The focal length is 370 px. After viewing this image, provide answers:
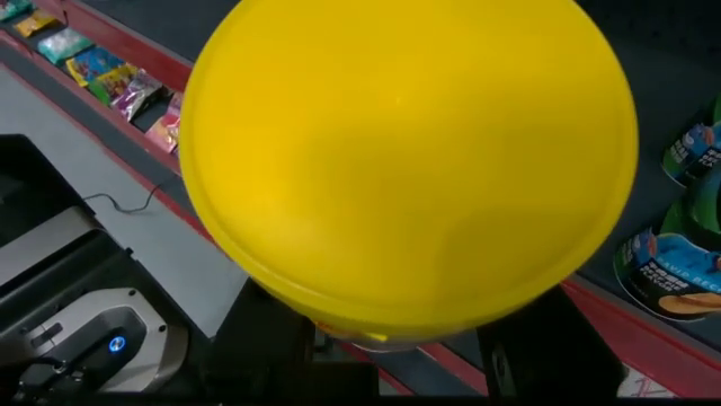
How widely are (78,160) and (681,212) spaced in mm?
1800

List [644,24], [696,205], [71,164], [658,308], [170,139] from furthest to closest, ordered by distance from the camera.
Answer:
[71,164] → [170,139] → [644,24] → [658,308] → [696,205]

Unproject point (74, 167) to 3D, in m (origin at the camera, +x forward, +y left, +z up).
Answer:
(1.468, 1.076, 0.130)

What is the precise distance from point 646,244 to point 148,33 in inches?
22.05

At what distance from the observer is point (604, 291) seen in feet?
0.827

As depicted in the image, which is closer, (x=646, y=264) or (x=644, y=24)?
(x=646, y=264)

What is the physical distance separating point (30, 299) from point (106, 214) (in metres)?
1.107

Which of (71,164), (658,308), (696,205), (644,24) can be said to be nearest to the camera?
(696,205)

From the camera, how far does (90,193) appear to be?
1.408 m

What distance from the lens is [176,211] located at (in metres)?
1.332

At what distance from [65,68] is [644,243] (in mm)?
1327

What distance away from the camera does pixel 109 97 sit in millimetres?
991

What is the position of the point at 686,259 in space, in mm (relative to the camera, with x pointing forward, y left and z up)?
(200, -180, -32)

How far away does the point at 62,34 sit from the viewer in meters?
1.093

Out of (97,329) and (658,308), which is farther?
(97,329)

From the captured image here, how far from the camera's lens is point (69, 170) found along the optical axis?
1461 millimetres

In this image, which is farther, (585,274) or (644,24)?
(644,24)

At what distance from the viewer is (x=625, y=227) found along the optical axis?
276mm

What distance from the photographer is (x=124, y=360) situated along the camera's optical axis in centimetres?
39.1

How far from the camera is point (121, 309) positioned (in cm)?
40.6

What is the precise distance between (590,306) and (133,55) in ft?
1.888

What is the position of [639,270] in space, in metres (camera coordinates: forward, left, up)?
(0.231, -0.178, -0.043)

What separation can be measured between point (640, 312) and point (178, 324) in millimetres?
402
